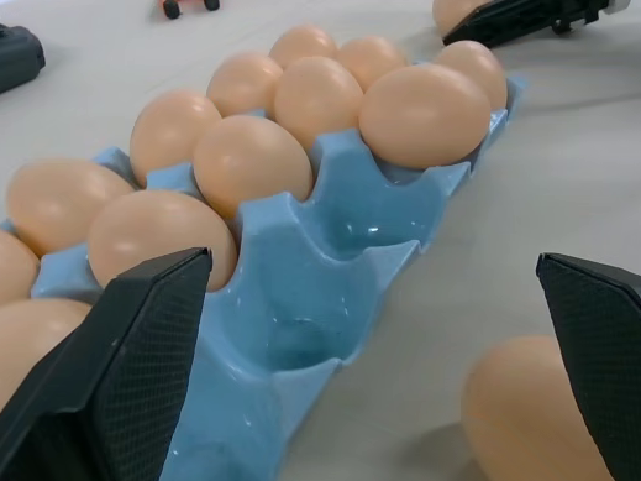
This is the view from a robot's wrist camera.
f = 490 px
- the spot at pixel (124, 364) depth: 6.4 cm.
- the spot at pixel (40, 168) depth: 17.4 cm.
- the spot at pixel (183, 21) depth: 44.1 cm.
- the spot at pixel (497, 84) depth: 20.4 cm.
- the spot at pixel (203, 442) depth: 12.6 cm.
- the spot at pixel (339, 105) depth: 19.3 cm.
